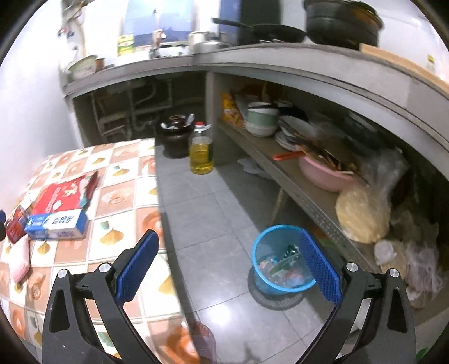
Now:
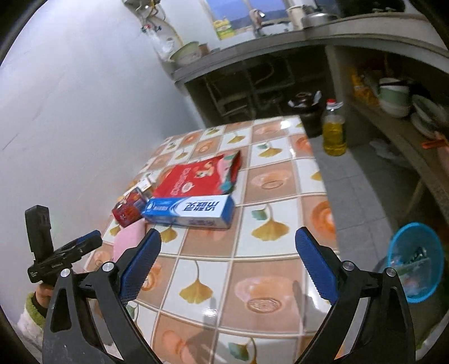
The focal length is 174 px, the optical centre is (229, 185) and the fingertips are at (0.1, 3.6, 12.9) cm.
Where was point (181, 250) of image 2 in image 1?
[54, 260]
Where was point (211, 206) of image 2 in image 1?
[69, 219]
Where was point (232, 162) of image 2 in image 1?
[89, 182]
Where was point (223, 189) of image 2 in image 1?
[80, 205]
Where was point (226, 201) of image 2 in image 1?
[79, 214]
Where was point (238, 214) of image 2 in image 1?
[91, 225]
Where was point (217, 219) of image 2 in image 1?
[73, 229]
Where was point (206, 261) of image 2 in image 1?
[70, 266]
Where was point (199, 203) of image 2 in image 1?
[62, 217]
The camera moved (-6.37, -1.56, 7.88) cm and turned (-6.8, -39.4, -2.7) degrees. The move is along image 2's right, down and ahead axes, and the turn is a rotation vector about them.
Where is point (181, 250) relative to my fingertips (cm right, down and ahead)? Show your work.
Match in image 1: (54, 260)
Lens distortion: too large to triangulate
Depth ≈ 27.0 cm
Right of the camera ≈ -8.0 cm
Down from the camera ≈ 11.1 cm
From the fingertips = (right, down, depth) - fingertips = (-8.0, 11.1, 27.0) - (0.1, 3.6, 12.9) = (-8.1, 7.5, 14.1) cm
Between the fingers? no
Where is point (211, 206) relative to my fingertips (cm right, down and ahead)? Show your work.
Match in image 1: (69, 219)
Lens distortion: too large to triangulate
Depth ≈ 27.2 cm
Right of the camera = (x - centre x) * depth / focal length = (211 - 229) * 27.2 / 174 = -2.8 cm
Down from the camera = (y - centre y) * depth / focal length = (206 - 185) * 27.2 / 174 = 3.3 cm
From the fingertips = (right, down, depth) - fingertips = (-2.8, 3.3, 27.2) - (0.1, 3.6, 12.9) = (-2.9, -0.3, 14.3) cm
Between the fingers? no
